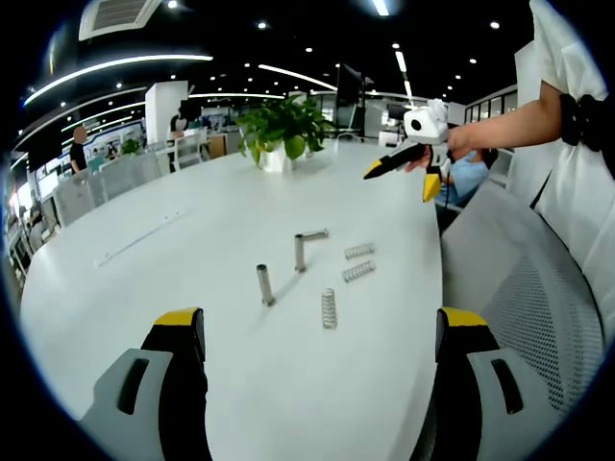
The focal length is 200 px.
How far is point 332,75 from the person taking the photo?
4.831 meters

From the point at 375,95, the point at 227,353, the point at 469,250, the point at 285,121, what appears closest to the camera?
the point at 227,353

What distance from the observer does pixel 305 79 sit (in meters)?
5.092

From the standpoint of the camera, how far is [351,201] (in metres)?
0.521

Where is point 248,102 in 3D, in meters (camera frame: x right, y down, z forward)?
(-2.200, -4.082, 5.552)

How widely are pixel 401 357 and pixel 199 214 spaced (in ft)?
1.631

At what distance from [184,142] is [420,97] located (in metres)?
6.281

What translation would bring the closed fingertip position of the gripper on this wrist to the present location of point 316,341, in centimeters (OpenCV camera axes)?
(-0.2, 6.5, 7.7)

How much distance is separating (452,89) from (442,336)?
699.6 cm

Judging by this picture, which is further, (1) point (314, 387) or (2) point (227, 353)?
(2) point (227, 353)

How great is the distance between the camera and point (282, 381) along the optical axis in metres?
0.149

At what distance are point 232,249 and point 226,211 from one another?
16.3 cm

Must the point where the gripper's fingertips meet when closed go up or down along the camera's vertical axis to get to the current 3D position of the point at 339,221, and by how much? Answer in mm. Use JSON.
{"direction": "up", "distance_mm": 68}

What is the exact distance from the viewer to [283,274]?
11.21 inches

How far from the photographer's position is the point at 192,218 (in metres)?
0.426

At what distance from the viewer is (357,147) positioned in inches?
58.69

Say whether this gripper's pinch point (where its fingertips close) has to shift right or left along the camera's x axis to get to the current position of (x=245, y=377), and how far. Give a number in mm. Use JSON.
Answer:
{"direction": "left", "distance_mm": 71}

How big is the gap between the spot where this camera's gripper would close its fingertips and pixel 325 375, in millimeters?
96

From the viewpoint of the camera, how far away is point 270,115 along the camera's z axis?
627 millimetres

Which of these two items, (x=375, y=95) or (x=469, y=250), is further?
(x=375, y=95)

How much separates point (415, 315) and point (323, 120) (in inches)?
28.02

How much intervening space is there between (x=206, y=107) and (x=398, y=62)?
5.764 m

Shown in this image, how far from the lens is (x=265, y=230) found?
391 mm

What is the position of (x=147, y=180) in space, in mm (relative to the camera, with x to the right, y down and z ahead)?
(-881, -241, 778)

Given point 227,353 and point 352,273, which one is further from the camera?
point 352,273

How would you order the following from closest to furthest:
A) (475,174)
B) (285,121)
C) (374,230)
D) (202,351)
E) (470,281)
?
1. (202,351)
2. (470,281)
3. (374,230)
4. (285,121)
5. (475,174)

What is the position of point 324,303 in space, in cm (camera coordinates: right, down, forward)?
(1.2, 9.7, 23.9)
